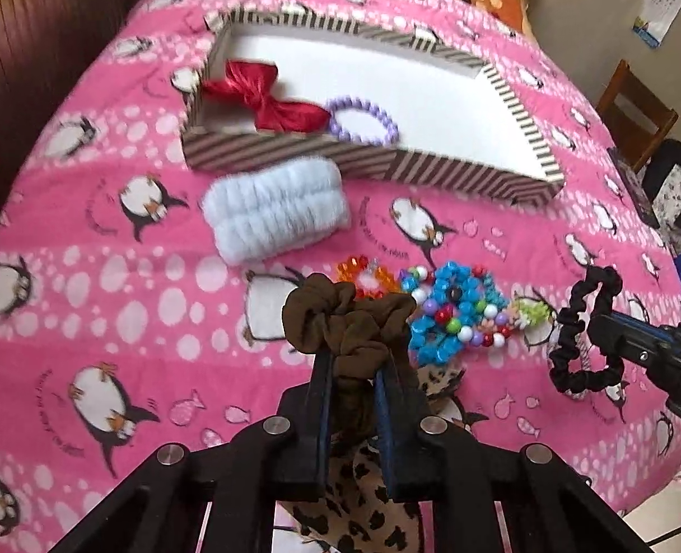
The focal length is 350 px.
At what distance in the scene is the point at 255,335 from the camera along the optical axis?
18.3 cm

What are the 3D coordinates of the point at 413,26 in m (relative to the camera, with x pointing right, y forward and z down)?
(0.104, 0.401, -0.368)

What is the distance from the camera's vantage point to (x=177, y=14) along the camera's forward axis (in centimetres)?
29.7

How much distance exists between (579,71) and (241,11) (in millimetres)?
1113

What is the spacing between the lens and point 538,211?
0.298 metres

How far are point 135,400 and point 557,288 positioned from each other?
320mm

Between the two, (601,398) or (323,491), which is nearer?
(323,491)

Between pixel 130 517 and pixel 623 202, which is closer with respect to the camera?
pixel 130 517

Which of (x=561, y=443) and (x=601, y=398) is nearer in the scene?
(x=561, y=443)

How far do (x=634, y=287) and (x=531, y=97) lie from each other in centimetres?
32.5

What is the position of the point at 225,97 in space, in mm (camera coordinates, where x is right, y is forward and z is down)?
(-89, 228, -137)

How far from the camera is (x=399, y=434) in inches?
2.97

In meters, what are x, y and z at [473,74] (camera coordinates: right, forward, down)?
(0.177, 0.383, -0.274)

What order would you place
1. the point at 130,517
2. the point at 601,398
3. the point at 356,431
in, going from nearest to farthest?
the point at 130,517 < the point at 356,431 < the point at 601,398

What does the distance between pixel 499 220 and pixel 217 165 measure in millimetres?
231

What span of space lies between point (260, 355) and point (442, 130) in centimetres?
26.8

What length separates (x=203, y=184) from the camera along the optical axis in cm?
21.7

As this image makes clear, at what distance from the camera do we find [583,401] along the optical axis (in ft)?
0.697

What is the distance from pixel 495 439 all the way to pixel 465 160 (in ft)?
0.644

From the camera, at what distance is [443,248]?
242 mm

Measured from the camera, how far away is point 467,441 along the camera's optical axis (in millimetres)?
69

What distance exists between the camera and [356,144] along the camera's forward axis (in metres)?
0.216

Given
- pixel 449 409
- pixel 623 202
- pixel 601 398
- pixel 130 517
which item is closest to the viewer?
pixel 130 517
